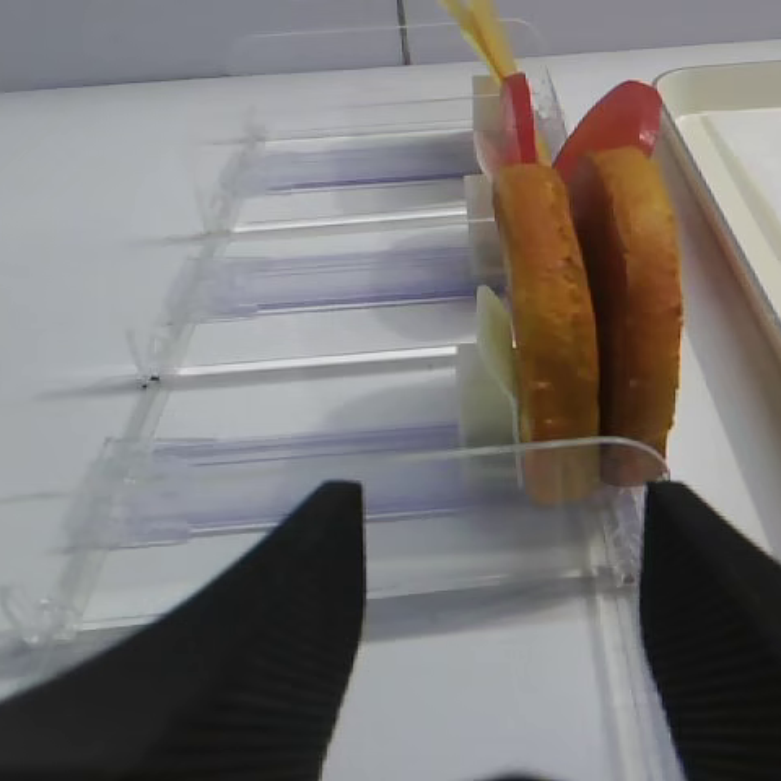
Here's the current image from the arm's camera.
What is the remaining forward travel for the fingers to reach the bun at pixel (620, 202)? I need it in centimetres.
10.1
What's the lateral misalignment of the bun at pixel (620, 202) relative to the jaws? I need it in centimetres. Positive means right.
3.1
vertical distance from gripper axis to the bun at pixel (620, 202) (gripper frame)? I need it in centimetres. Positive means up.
3.1
